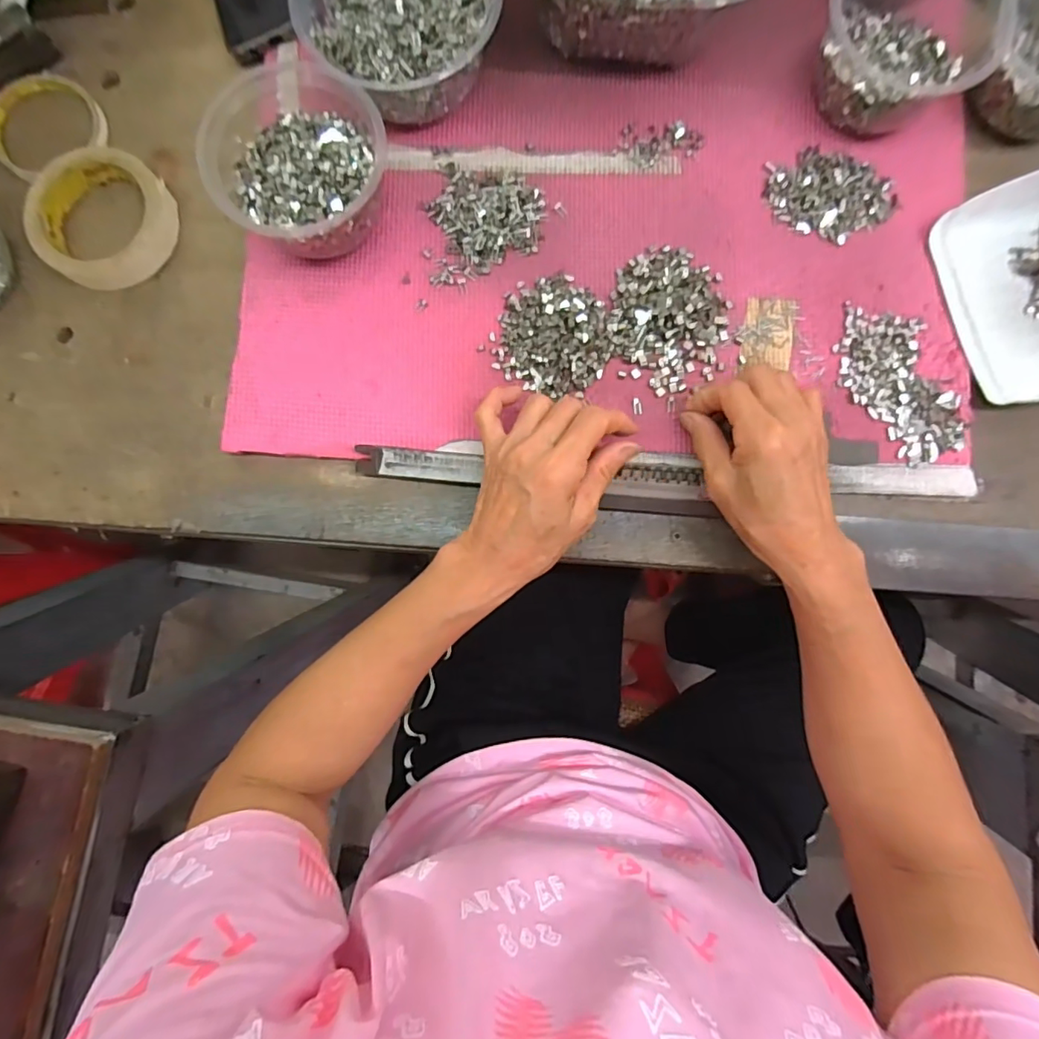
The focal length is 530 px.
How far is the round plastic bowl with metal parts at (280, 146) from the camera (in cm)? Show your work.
Edges: (306, 57), (306, 258)
Real size ≈ 13.7 cm
Size in the image = 258 - 57 = 201 px
Depth = focal length × real size / size in the image = 530 × 13.7 / 201 = 36.1 cm
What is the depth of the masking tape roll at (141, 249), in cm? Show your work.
Edges: (23, 218), (179, 218)
Real size ≈ 11.4 cm
Size in the image = 179 - 23 = 156 px
Depth = focal length × real size / size in the image = 530 × 11.4 / 156 = 38.7 cm
